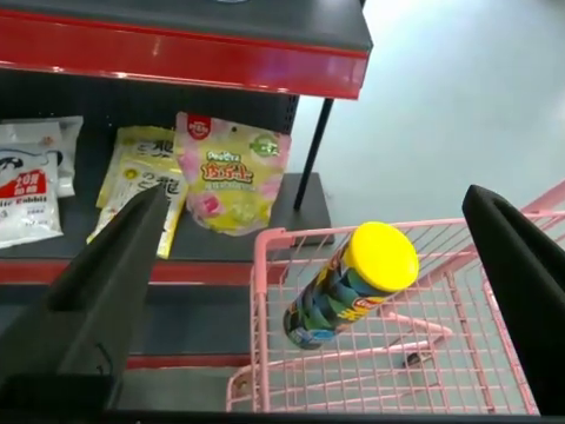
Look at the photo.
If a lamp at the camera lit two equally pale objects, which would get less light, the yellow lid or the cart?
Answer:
The cart
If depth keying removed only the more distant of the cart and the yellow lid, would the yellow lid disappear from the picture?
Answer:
No
